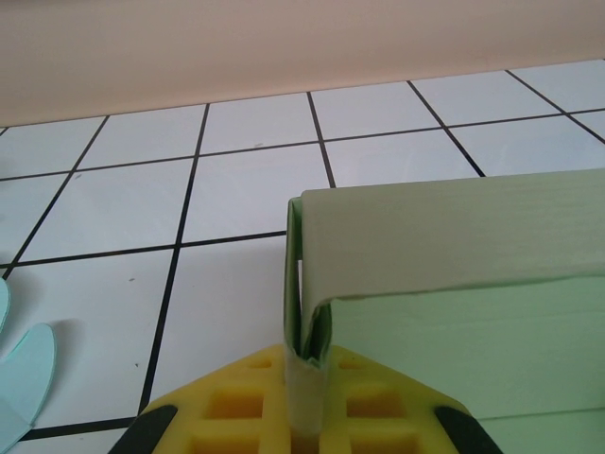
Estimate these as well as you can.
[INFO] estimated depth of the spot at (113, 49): 36.3 cm
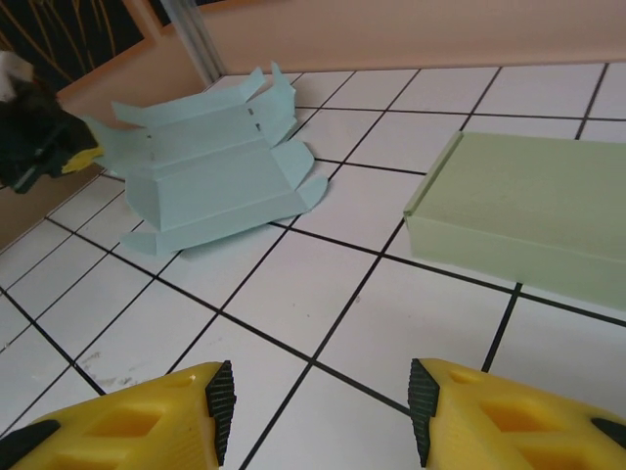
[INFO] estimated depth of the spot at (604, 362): 20.5 cm
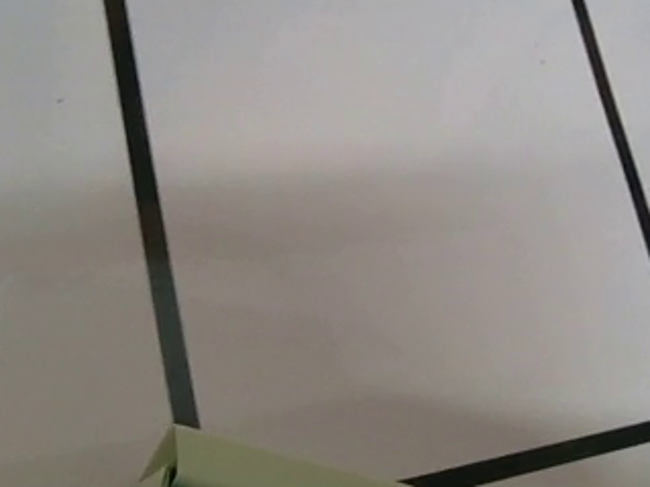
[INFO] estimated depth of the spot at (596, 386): 14.8 cm
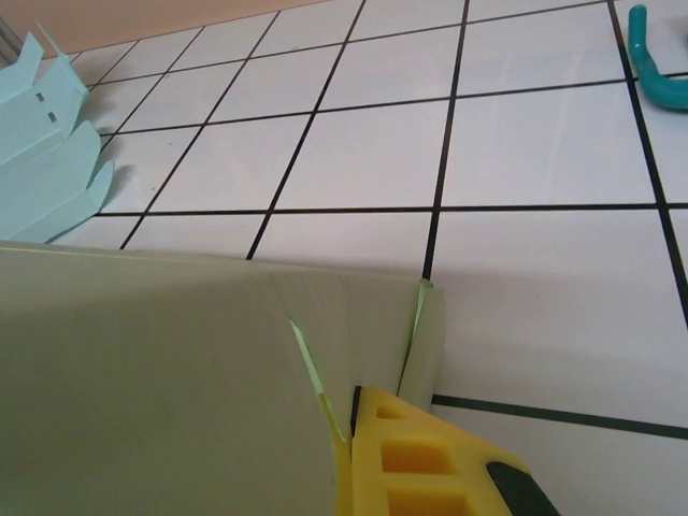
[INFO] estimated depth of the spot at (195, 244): 25.8 cm
